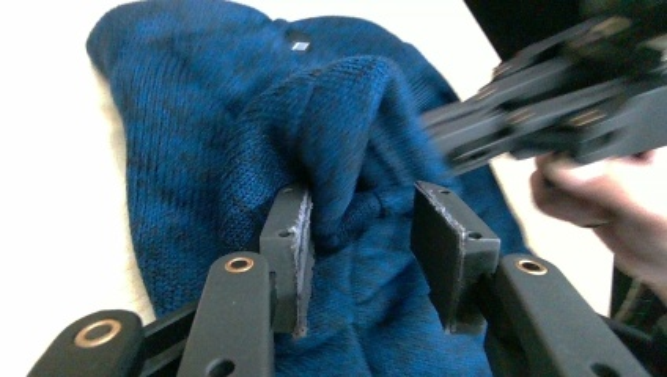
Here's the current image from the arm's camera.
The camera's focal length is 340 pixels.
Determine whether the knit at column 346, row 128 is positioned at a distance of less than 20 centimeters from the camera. yes
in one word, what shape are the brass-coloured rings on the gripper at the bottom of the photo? round
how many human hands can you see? just one
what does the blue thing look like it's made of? it looks like it's made of soft knitted fabric.
